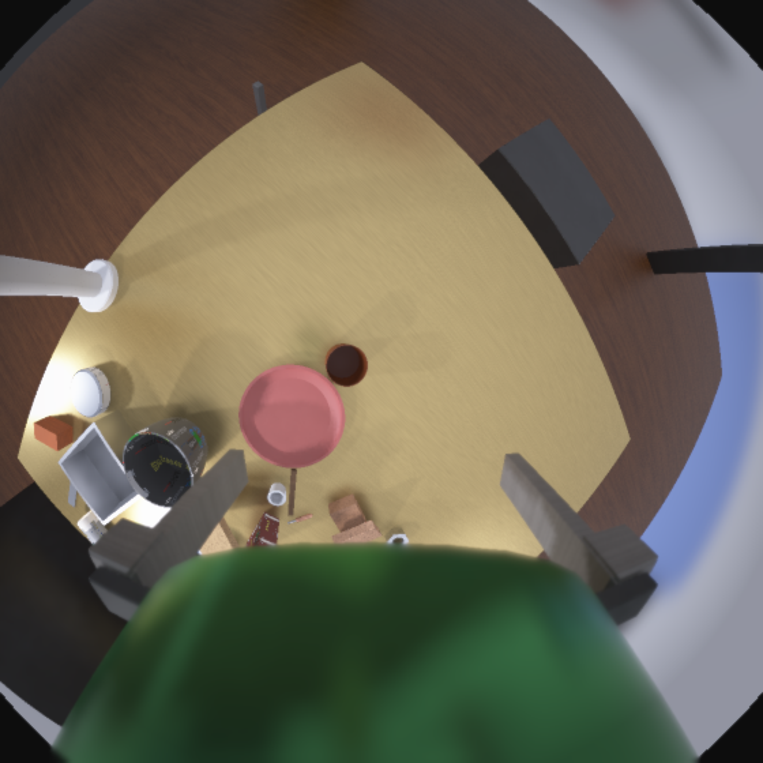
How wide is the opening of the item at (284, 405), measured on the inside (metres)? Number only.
0.159
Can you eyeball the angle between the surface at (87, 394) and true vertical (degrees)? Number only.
90
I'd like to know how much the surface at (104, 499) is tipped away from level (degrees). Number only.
90
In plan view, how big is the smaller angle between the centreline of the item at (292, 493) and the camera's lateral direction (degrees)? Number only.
80
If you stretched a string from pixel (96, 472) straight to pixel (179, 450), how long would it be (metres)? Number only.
0.296
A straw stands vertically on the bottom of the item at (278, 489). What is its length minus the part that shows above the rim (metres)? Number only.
0.027
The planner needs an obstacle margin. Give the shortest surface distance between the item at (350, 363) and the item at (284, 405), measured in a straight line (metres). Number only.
0.007
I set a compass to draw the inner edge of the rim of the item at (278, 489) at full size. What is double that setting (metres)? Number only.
0.023
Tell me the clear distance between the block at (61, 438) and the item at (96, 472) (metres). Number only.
0.024
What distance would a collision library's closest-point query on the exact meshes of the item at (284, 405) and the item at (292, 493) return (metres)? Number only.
0.012
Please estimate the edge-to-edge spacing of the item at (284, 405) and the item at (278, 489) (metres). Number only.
0.038
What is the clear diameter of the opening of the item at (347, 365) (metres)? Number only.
0.056
